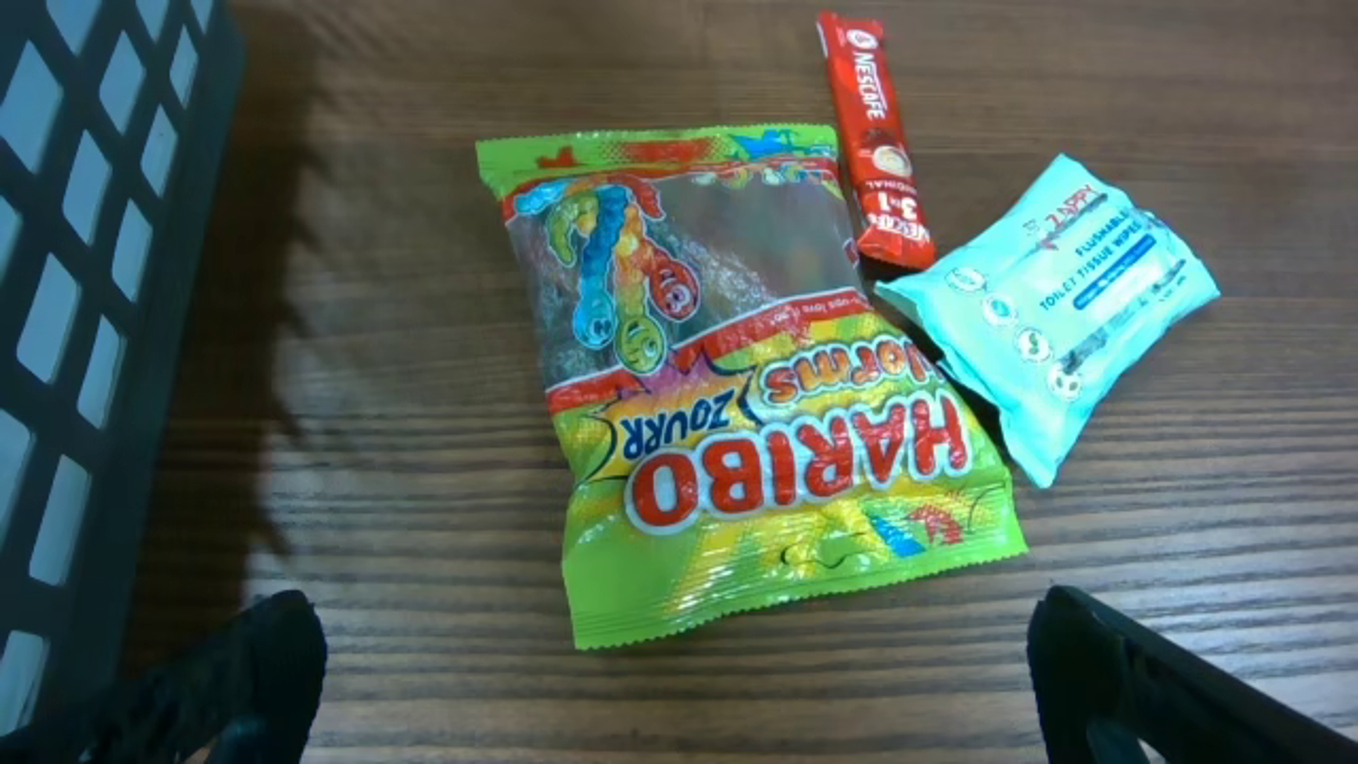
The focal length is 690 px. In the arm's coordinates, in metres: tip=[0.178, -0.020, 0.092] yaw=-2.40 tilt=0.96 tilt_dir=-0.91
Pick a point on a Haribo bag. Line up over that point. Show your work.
Haribo bag: pixel (743, 404)
Where the gripper would land: (636, 691)
Offset right in the image ≈ 0.027 m
Offset up in the image ≈ 0.074 m
Image right, in the arm's axes = (cos(yaw), sin(yaw)) = (cos(-2.40), sin(-2.40)) = (-0.737, -0.675)
Image up, in the arm's axes = (-sin(yaw), cos(yaw)) = (0.675, -0.737)
Move = offset right * image right + offset up * image up = 0.027 * (-0.737, -0.675) + 0.074 * (0.675, -0.737) = (0.030, -0.073) m
New position = tip + move = (0.178, -0.020) + (0.030, -0.073) = (0.208, -0.093) m
Distance to move = sqrt(0.030^2 + (-0.073)^2) = 0.079 m
Lined up before moving (within 0.02 m)? 0.079 >= 0.02, so no
